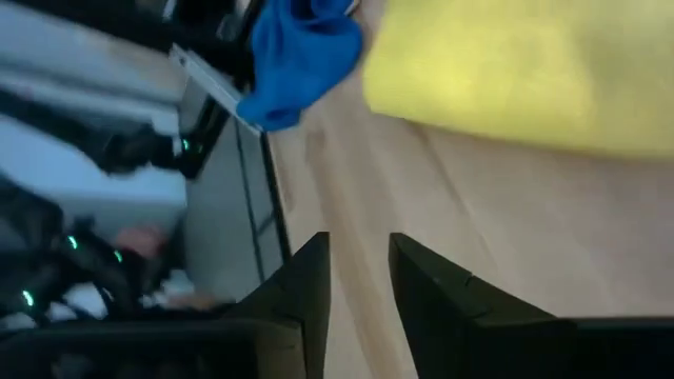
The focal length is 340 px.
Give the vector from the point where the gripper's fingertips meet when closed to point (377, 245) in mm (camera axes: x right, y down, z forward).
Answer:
(20, 24, 144)

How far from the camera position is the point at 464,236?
0.650 feet

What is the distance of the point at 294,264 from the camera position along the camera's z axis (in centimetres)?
7.9

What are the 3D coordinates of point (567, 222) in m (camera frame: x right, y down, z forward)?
(0.107, 0.016, 0.158)

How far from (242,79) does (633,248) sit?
1.506 feet

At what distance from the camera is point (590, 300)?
147mm

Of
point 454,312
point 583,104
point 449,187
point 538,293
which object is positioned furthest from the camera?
point 449,187

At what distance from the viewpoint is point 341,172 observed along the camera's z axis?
0.298m

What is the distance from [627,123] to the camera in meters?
0.129

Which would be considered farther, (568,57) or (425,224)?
(425,224)

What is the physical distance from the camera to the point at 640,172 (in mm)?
139

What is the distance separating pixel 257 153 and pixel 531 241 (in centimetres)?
34.7

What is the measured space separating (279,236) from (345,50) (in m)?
0.200

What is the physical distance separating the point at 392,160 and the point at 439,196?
0.051m

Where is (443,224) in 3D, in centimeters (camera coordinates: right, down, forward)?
(6.7, 2.2, 21.1)

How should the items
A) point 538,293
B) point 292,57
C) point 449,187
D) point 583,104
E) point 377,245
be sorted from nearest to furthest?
1. point 583,104
2. point 538,293
3. point 449,187
4. point 377,245
5. point 292,57

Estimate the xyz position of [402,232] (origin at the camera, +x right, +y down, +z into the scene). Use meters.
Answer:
(0.046, 0.030, 0.235)

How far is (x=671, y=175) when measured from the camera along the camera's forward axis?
132mm

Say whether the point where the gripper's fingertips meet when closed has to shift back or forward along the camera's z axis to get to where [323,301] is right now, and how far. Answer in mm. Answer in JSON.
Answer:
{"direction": "back", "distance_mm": 32}

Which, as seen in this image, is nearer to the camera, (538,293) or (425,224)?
(538,293)

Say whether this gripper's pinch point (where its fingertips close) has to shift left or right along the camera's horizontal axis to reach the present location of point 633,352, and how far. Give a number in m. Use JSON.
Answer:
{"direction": "right", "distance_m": 0.020}

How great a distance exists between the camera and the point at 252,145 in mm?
464

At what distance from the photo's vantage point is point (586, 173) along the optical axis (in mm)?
154

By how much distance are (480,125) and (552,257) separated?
71 millimetres

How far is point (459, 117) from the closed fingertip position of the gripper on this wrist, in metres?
0.105

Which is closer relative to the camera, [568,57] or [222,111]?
[568,57]

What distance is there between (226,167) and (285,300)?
19.83 inches
